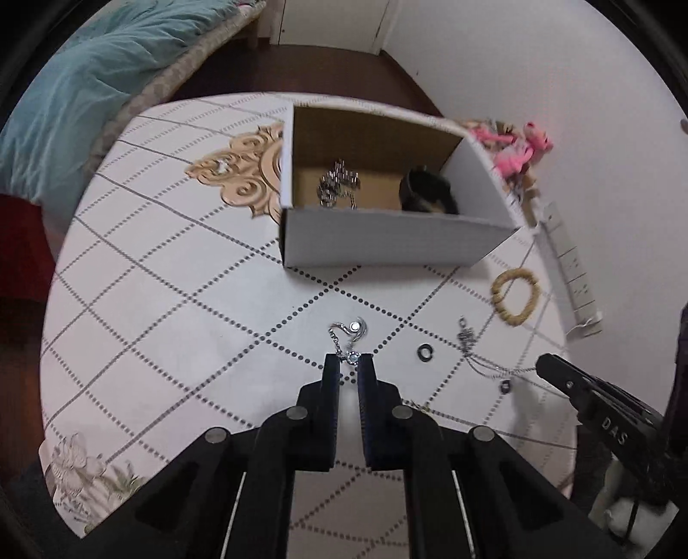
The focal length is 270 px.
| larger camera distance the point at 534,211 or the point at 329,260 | The point at 534,211. |
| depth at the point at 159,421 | 5.1 in. |
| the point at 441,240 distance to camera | 7.2 in. |
